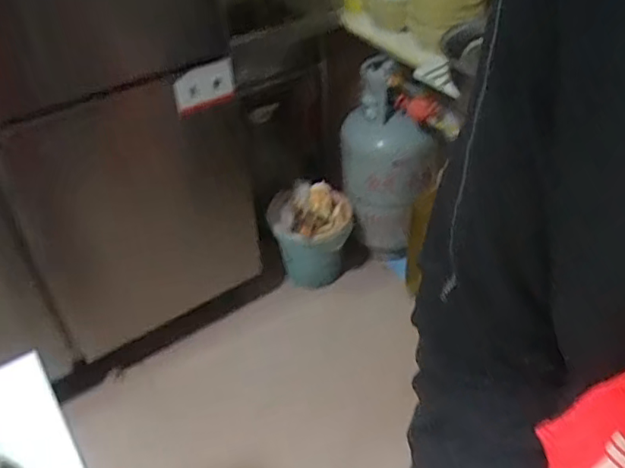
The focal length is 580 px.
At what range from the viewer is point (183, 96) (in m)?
1.26

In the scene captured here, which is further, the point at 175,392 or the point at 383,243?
the point at 383,243

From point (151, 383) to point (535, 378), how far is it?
1398 millimetres

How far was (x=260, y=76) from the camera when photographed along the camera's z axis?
1.66 m

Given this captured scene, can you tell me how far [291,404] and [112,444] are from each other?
463 mm

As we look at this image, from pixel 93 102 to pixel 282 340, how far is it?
2.774 feet

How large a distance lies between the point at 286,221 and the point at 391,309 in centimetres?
41.7

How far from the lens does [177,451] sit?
142.4 cm

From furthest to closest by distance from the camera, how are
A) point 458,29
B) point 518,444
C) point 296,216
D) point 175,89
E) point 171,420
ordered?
point 296,216 > point 171,420 > point 458,29 > point 175,89 > point 518,444

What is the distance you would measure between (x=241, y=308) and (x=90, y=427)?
1.795ft

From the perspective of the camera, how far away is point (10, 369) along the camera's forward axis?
0.81 m

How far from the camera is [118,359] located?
5.199ft

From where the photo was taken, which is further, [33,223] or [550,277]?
[33,223]

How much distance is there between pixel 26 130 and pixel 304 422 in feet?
3.23

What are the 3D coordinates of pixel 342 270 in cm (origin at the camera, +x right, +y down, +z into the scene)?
(9.7, 11.7, 186.0)

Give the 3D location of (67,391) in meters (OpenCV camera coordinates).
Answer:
(-0.638, 0.411, 1.512)

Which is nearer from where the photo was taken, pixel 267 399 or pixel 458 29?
pixel 458 29

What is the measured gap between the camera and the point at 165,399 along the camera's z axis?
1536mm

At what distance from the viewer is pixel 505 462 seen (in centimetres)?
30.8

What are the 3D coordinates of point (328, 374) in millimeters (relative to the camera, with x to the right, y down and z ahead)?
(45, 396, 1637)

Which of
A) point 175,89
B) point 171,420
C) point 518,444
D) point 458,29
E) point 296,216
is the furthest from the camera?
point 296,216

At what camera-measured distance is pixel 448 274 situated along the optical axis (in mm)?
328

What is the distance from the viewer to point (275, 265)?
71.27 inches
